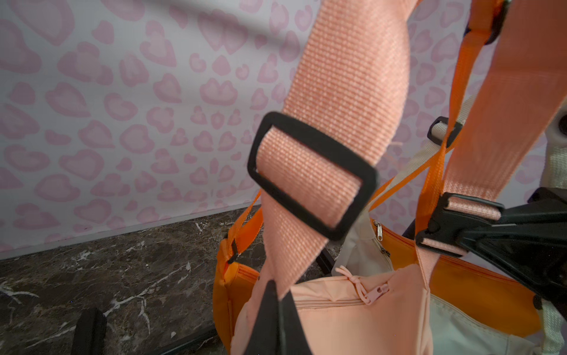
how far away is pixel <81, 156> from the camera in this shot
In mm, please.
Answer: 443
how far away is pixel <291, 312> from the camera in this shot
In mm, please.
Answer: 72
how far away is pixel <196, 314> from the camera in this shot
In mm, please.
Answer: 433
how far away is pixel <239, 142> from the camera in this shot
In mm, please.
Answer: 640
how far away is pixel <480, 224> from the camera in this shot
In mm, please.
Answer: 178
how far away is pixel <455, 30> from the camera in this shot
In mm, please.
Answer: 581
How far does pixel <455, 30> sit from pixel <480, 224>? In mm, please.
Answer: 690
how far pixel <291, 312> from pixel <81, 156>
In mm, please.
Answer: 586
